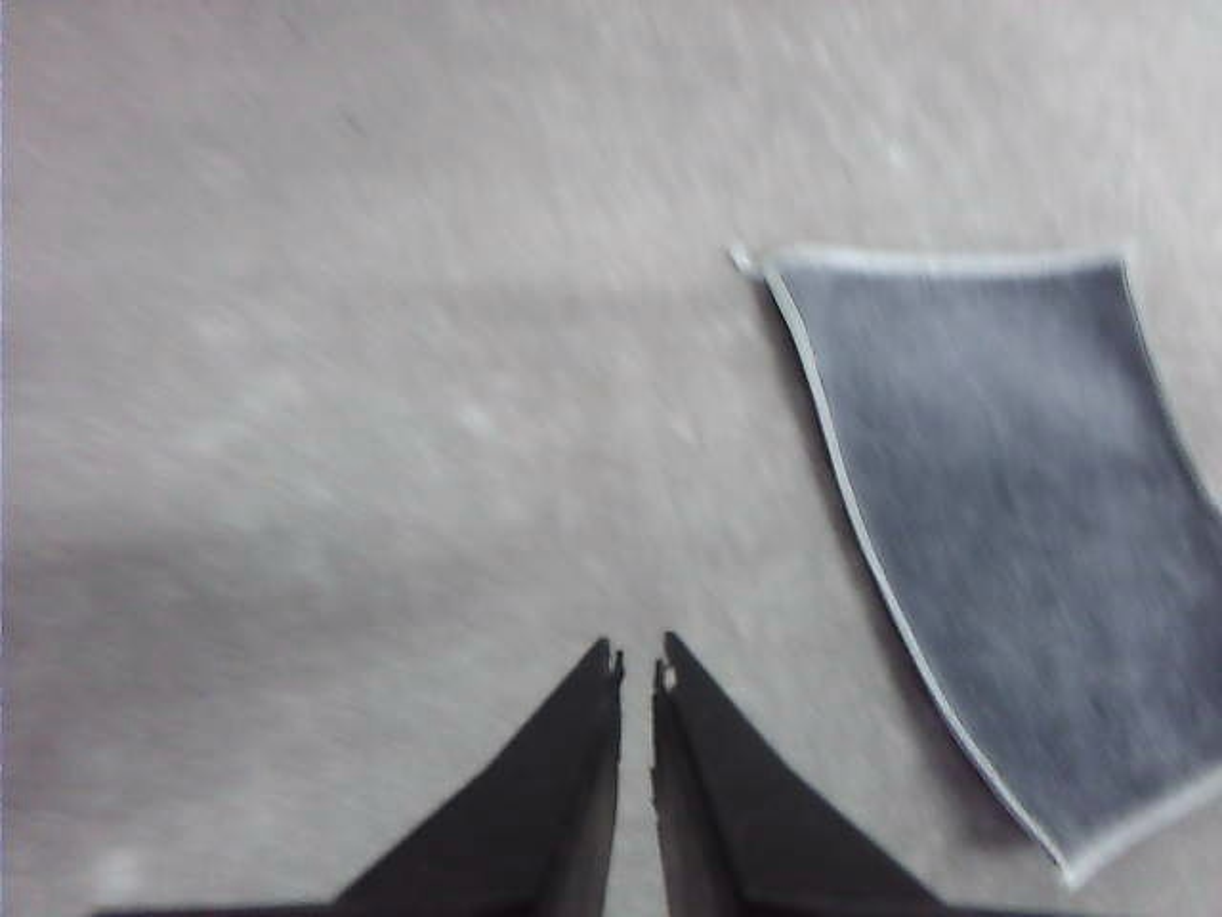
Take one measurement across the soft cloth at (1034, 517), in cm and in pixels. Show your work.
Real size: about 25.4 cm
Opposite edges: (936, 260), (1153, 830)
Size in pixels = sqrt((1153 - 936)^2 + (830 - 260)^2) = 610 px
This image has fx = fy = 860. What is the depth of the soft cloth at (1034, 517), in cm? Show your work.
Distance = focal length * real size / size in pixels = 860 * 25.4 / 610 = 35.8 cm
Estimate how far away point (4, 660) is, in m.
0.20
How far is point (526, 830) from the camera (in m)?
0.08
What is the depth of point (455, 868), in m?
0.07
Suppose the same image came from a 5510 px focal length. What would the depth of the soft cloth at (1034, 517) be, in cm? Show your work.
Distance = focal length * real size / size in pixels = 5510 * 25.4 / 610 = 229.4 cm
